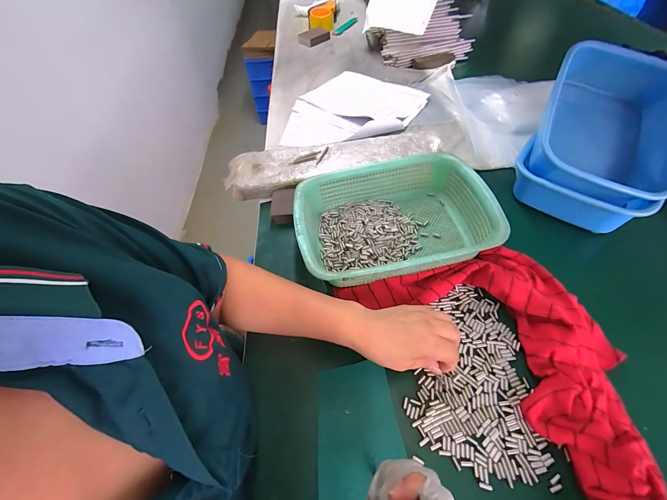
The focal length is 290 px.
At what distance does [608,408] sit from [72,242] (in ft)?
1.743

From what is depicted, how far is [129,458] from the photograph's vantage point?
0.174 m

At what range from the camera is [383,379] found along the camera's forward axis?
0.377 metres

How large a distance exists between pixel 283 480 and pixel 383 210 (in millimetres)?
418

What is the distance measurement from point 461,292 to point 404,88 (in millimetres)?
618

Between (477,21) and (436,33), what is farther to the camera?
(477,21)

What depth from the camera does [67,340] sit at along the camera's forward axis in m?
0.152

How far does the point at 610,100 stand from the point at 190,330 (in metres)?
0.817

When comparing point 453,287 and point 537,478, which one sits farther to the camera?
point 453,287

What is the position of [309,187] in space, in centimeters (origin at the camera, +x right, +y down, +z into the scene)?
(-4.2, -10.9, 50.7)

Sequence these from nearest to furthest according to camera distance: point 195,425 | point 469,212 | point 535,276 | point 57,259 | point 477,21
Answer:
point 57,259, point 195,425, point 535,276, point 469,212, point 477,21

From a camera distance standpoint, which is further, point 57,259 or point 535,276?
point 535,276

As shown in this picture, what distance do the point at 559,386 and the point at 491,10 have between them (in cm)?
185.6

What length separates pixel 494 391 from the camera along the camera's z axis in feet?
1.183

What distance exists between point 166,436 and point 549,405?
390mm

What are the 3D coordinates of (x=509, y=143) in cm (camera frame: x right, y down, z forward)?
(38.8, -23.5, 64.0)

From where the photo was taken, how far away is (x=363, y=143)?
2.053 feet

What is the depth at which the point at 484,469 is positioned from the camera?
12.46 inches

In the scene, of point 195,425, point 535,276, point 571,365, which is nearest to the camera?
point 195,425

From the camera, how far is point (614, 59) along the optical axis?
1.709 feet

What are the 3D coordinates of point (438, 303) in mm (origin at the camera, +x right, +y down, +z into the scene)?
(156, 79, 430)

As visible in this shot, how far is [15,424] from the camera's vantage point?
5.29 inches

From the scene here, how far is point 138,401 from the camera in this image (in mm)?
172
